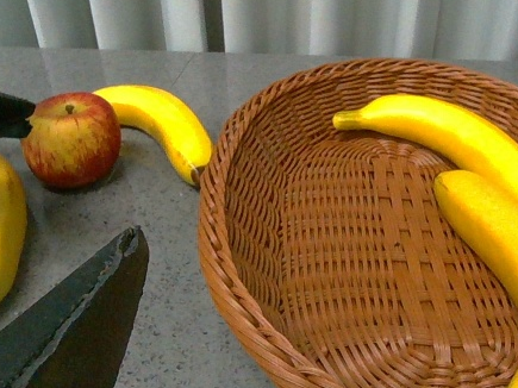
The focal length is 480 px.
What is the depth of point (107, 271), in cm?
8.3
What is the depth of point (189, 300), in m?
0.28
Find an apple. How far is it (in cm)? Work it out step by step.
Position in the image: (73, 143)
Edges: (24, 155), (117, 124)
Span in pixels = √((117 − 24)² + (155 − 124)²) = 98 px
Real span ≈ 7.0 cm
Distance from the camera = focal length × real span / span in pixels = 480 × 7.0 / 98 = 34.3 cm
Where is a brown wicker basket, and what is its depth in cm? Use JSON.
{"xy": [342, 282], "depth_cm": 28.0}
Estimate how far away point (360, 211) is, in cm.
33.5
